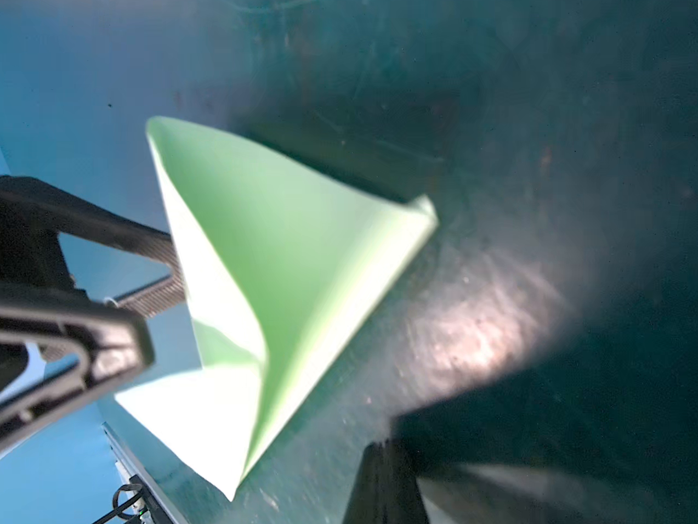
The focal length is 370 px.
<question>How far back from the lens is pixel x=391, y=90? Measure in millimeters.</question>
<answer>65mm</answer>
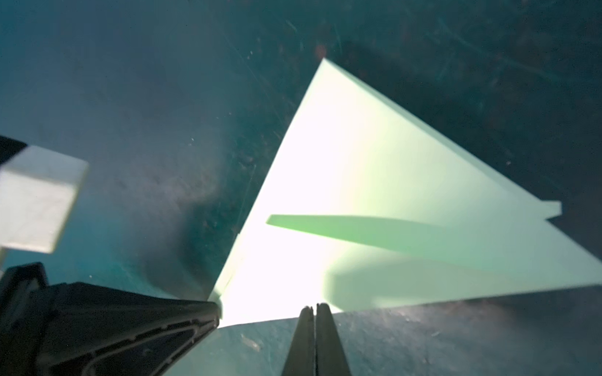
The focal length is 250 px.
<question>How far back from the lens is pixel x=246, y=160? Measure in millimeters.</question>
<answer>128mm</answer>
